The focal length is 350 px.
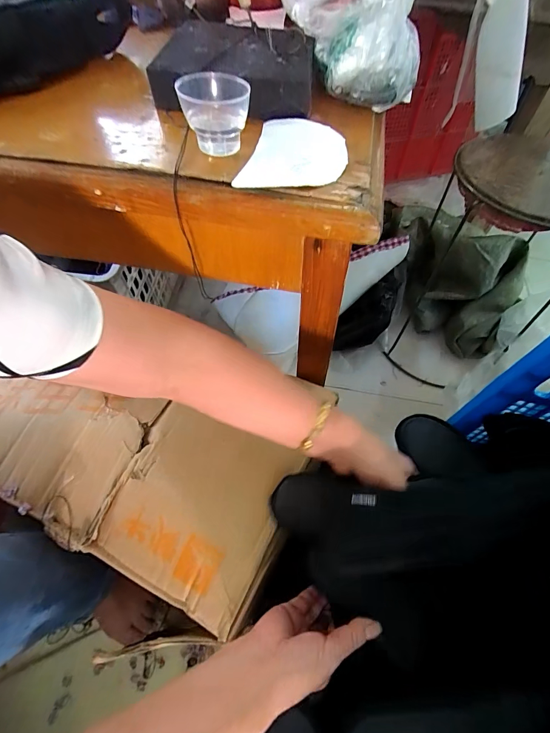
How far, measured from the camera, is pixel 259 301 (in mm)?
855

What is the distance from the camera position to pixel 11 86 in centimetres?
35.0

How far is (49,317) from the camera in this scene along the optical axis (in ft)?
0.773

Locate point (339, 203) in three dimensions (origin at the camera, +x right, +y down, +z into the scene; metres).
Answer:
(0.053, -0.131, 0.274)

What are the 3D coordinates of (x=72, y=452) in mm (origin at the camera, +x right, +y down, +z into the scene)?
(-251, 107, 460)

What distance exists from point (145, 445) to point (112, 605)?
323 millimetres

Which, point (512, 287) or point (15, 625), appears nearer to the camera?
point (15, 625)

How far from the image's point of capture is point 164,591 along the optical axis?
0.395 meters

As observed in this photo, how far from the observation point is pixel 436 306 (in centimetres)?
85.9

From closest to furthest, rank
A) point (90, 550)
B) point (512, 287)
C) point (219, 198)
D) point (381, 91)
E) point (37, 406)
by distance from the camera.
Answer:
point (219, 198) < point (381, 91) < point (90, 550) < point (37, 406) < point (512, 287)

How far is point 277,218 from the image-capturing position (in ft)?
0.930

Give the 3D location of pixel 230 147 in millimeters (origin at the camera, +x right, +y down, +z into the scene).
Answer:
(-38, -197, 313)

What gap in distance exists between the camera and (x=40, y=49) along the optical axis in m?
0.375

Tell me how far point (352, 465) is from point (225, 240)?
0.257m

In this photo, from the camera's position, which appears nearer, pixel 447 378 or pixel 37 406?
pixel 37 406

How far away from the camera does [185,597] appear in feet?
1.272

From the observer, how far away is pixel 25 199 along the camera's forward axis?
32.8cm

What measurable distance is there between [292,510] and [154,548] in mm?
161

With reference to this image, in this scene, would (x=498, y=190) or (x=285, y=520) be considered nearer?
(x=285, y=520)

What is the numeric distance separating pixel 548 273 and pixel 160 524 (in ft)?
4.274

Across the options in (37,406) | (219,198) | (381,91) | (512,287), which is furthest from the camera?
(512,287)

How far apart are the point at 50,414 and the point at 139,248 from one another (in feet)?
0.866

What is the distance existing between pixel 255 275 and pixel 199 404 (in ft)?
0.468
